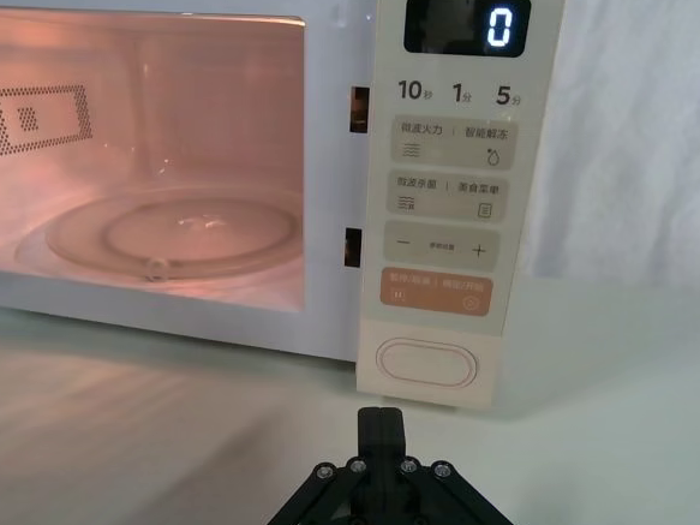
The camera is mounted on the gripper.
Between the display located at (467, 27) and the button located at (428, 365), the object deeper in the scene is the button.
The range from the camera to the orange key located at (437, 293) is 25 centimeters.
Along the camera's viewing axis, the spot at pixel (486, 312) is 25 centimeters out.
